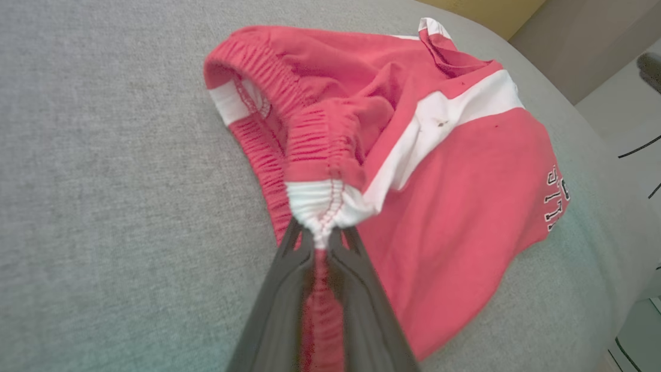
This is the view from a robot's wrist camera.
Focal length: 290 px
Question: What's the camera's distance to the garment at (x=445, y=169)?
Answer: approximately 16.0 centimetres

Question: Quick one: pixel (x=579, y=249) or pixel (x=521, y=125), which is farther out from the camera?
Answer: pixel (x=579, y=249)

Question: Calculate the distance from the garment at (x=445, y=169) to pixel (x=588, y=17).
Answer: approximately 84.6 centimetres

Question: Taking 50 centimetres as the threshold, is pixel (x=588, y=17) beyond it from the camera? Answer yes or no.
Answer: yes

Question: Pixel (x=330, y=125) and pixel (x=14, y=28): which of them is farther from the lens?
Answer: pixel (x=14, y=28)

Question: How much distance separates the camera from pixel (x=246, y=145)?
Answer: approximately 13.9 centimetres

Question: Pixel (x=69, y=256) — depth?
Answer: approximately 9.2 centimetres

